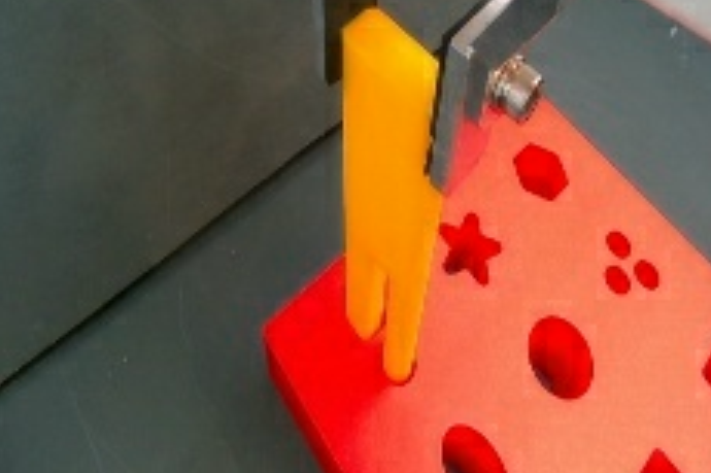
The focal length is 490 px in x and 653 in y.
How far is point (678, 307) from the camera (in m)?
0.28
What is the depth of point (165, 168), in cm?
30.8
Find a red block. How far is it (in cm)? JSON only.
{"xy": [548, 428], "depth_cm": 24.5}
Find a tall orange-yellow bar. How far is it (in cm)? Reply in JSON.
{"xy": [391, 211], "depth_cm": 17.9}
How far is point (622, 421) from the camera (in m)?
0.25
